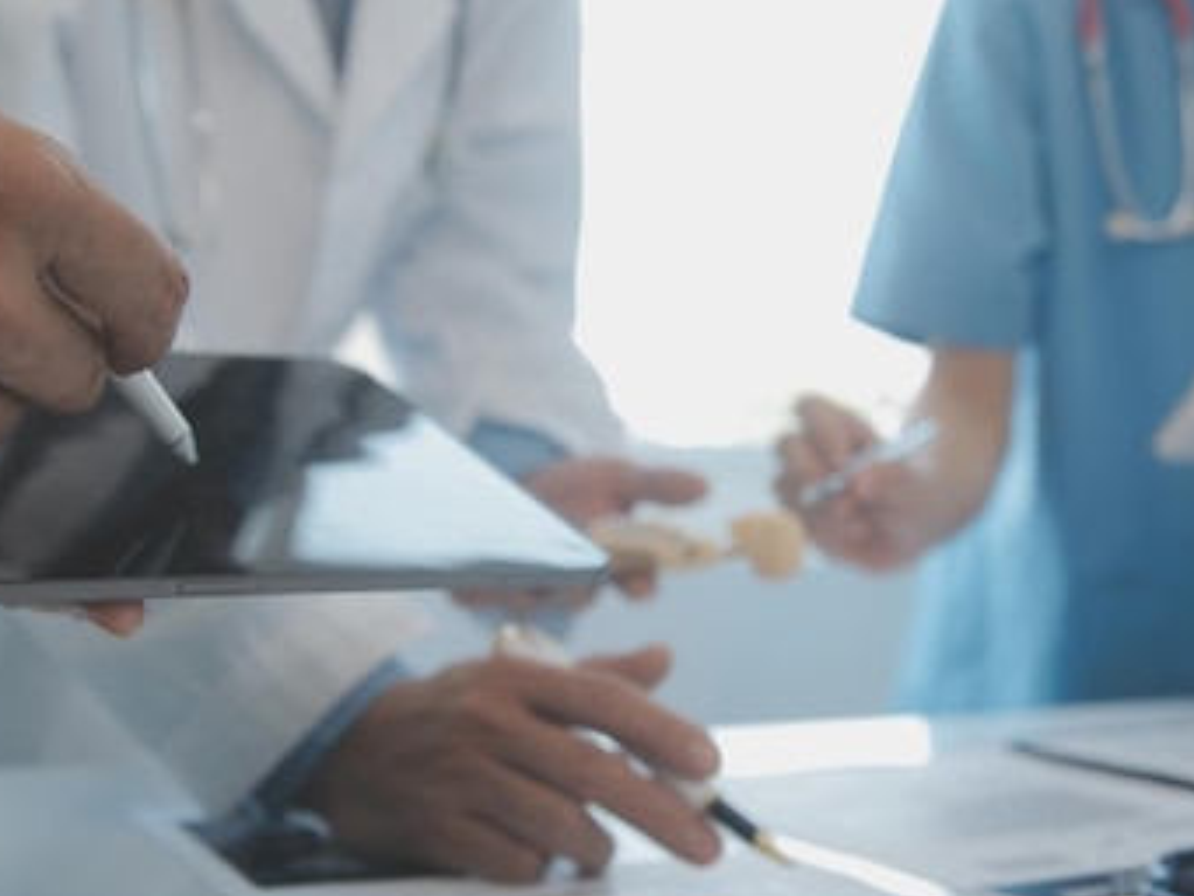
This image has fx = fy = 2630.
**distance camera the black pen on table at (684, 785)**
Its depth is about 36 in.

